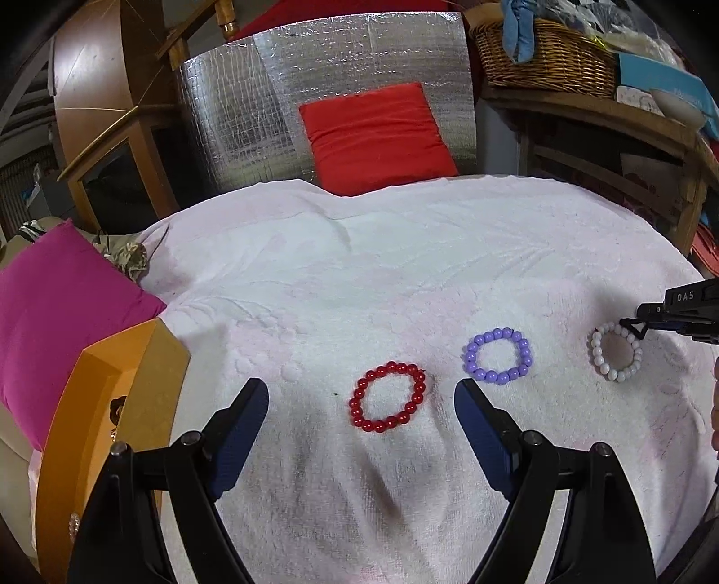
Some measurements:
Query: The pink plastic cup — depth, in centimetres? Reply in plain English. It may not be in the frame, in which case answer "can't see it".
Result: can't see it
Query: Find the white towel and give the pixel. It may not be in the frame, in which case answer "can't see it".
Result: (359,270)
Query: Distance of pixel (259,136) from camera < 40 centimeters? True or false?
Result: False
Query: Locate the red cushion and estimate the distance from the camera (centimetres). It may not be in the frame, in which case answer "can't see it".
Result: (377,135), 67.3 centimeters
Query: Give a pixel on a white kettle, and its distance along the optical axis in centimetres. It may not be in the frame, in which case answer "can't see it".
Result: can't see it
